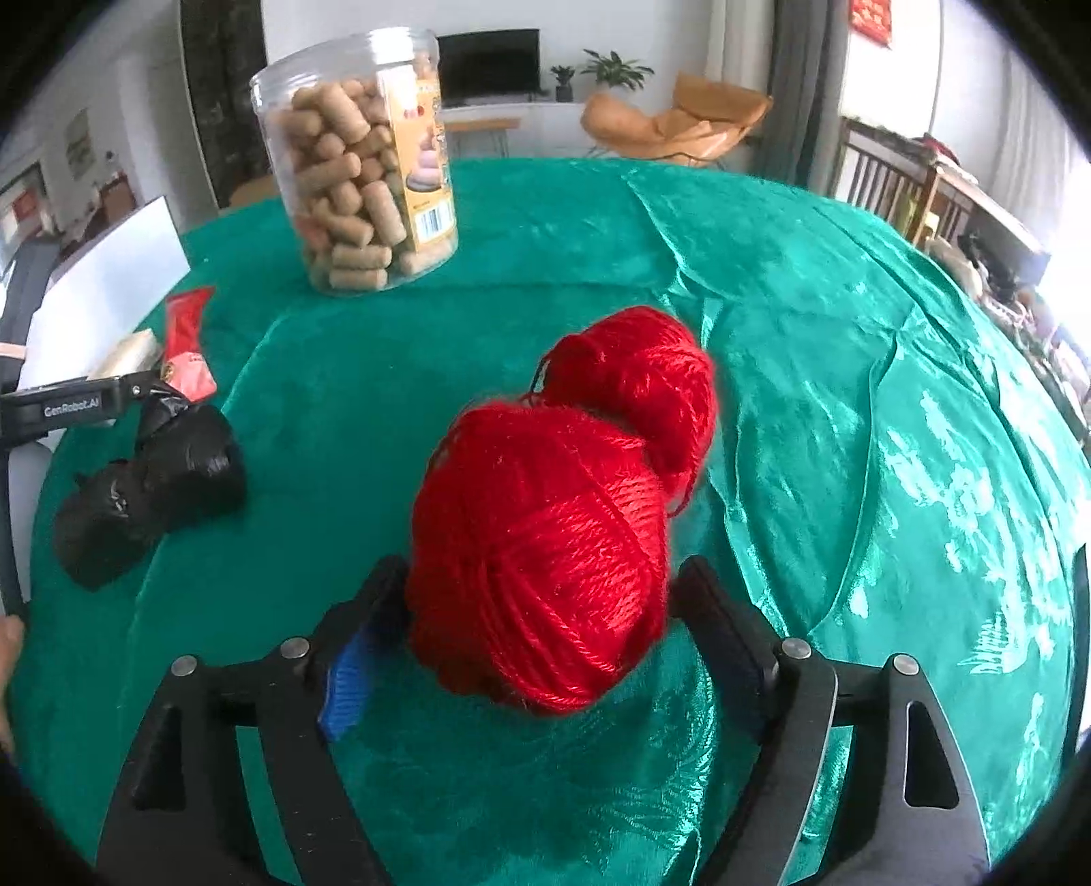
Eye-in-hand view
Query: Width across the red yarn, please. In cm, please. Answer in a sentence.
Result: The breadth of the red yarn is about 5.5 cm.
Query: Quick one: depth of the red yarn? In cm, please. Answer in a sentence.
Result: The range from the camera to the red yarn is 7.6 cm.
